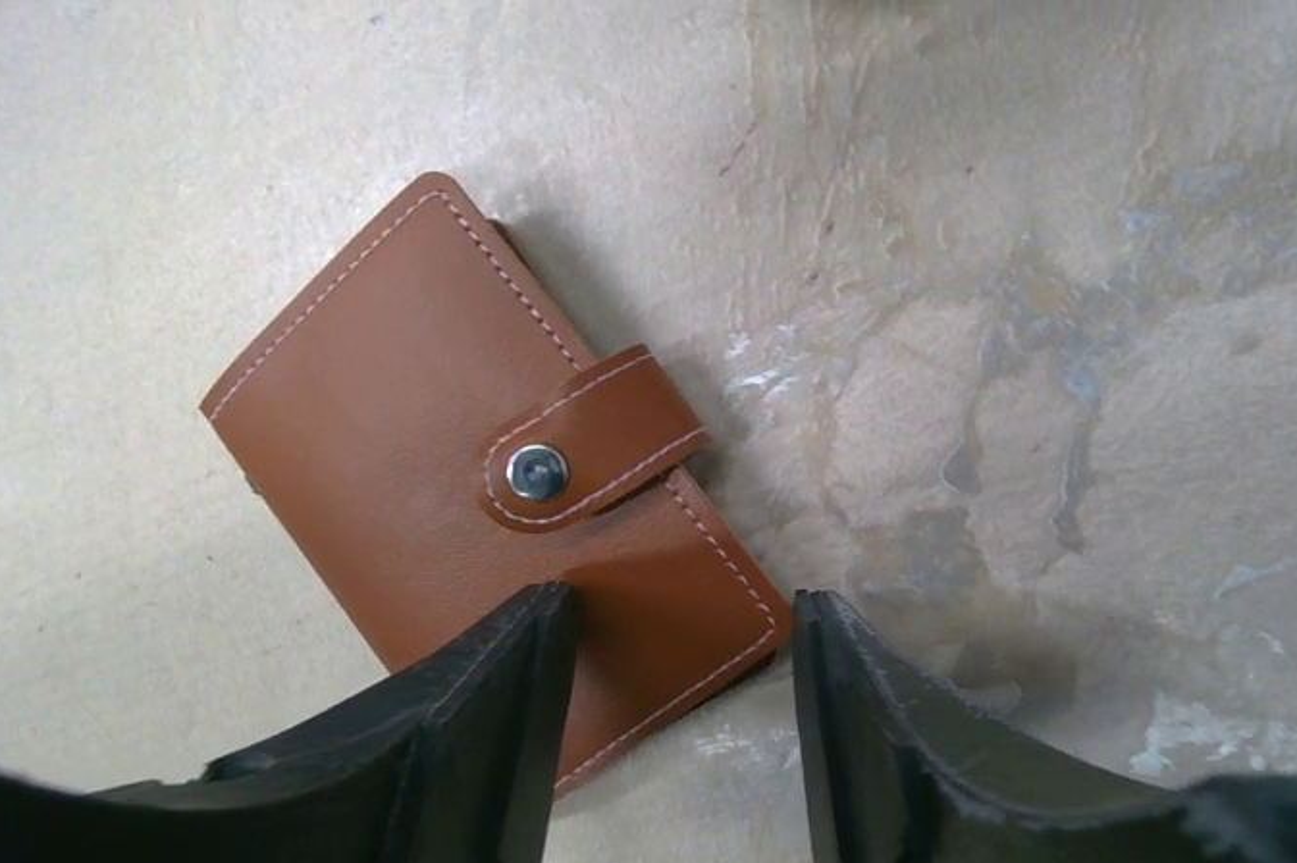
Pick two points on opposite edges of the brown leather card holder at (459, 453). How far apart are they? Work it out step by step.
Actual size ~ 10.2 cm
Opposite edges: (331, 260), (675, 718)
Size in pixels = sqrt((675 - 331)**2 + (718 - 260)**2) = 573 px
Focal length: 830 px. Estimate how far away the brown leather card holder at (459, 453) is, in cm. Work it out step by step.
Distance from the camera = focal length * actual size / size in pixels = 830 * 10.2 / 573 = 14.8 cm
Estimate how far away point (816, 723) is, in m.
0.119
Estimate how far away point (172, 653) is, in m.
0.197
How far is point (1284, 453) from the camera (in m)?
0.137
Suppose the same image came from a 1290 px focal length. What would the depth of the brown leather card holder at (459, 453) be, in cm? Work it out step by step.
Distance from the camera = focal length * actual size / size in pixels = 1290 * 10.2 / 573 = 23.0 cm
